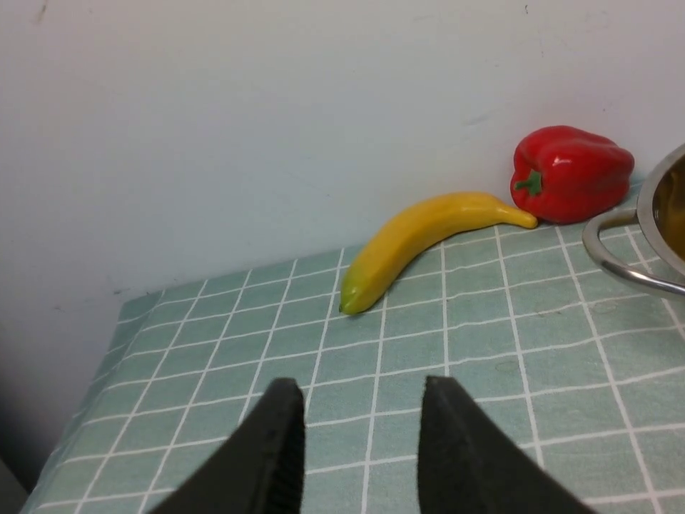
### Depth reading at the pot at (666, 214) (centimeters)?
I'd say 39.5cm.

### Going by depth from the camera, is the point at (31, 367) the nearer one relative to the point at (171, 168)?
No

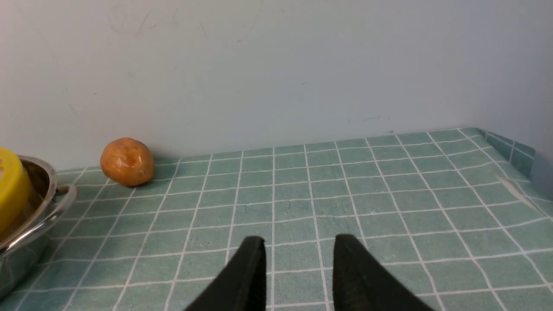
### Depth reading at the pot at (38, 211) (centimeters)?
I'd say 37.9cm.

